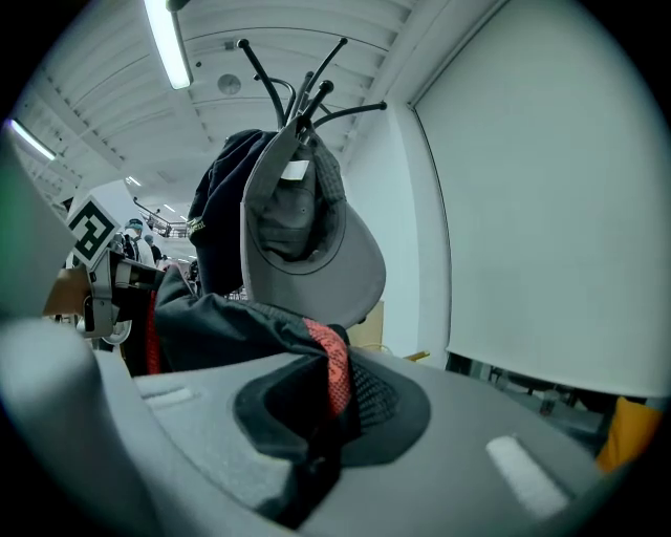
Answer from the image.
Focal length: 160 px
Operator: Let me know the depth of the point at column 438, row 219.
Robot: 76.6 centimeters.
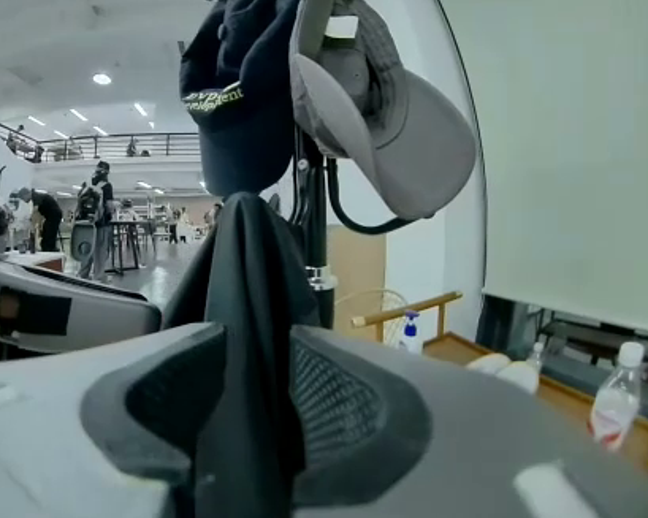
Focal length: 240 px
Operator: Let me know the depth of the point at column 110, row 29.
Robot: 84.6 centimeters.
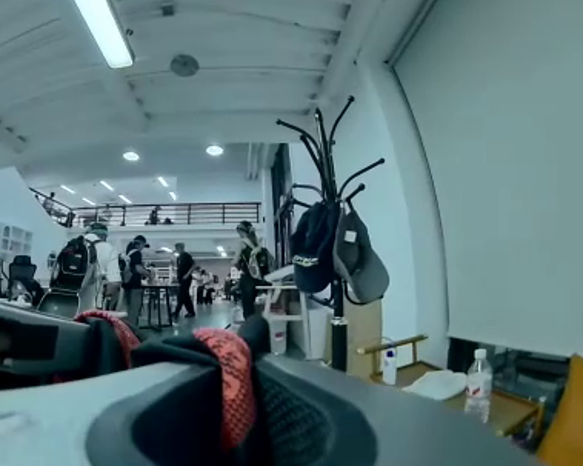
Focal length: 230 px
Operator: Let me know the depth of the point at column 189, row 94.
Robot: 194.5 centimeters.
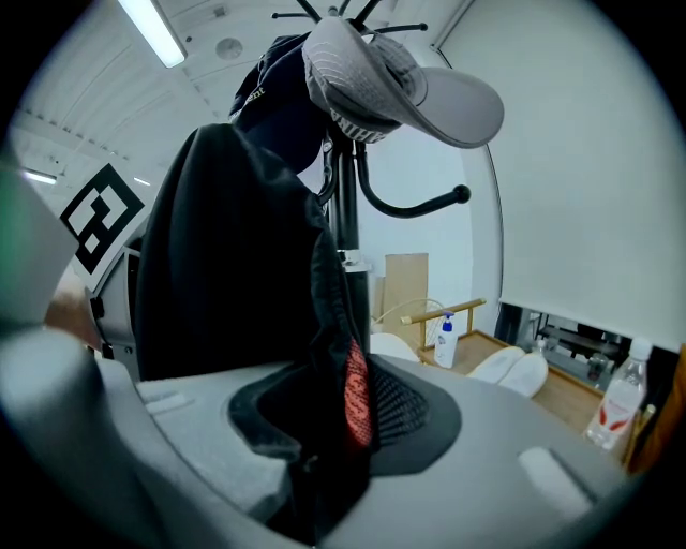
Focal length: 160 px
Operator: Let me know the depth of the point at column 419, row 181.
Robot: 91.4 centimeters.
